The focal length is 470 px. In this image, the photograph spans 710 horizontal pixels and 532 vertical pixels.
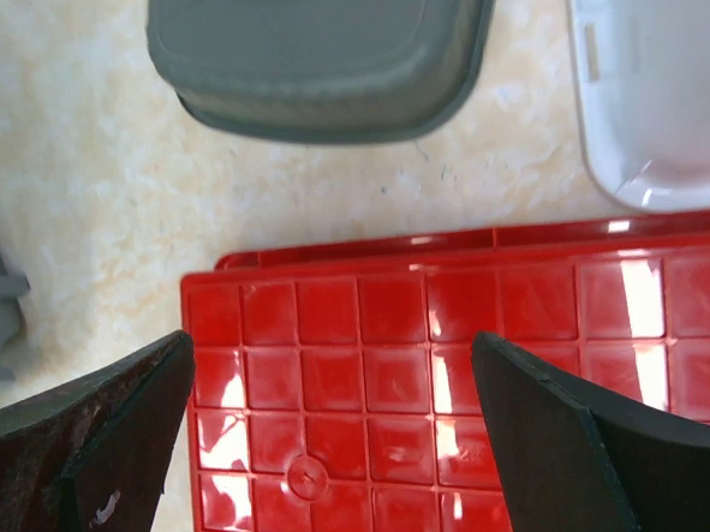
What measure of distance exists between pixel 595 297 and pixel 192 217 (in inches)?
12.08

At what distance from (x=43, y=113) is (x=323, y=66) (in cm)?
31.6

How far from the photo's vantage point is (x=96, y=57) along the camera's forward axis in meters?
0.427

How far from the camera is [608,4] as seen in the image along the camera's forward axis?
306mm

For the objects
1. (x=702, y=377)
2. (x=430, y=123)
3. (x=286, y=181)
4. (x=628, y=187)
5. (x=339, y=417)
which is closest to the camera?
(x=702, y=377)

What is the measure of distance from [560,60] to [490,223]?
0.116m

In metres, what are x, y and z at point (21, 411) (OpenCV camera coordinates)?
(-0.060, 0.026, 0.082)

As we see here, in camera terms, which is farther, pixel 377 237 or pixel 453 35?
pixel 377 237

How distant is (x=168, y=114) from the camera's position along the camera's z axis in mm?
403

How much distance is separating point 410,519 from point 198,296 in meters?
0.185

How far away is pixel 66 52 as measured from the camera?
438mm

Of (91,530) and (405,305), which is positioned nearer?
(91,530)

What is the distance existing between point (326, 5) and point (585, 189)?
0.203 meters

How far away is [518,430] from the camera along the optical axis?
11.2 cm

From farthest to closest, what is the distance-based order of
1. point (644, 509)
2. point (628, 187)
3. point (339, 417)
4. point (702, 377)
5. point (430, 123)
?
1. point (430, 123)
2. point (628, 187)
3. point (339, 417)
4. point (702, 377)
5. point (644, 509)

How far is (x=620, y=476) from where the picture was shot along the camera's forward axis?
72 millimetres

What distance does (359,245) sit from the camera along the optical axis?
0.346 meters

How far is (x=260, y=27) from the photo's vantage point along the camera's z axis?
0.311m

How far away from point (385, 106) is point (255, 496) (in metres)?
0.262

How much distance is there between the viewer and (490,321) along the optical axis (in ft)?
0.814

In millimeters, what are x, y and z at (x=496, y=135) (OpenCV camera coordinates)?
(97, -89, 325)

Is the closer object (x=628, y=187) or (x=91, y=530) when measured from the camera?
(x=91, y=530)

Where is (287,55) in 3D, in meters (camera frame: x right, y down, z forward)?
(-0.043, -0.135, 0.305)
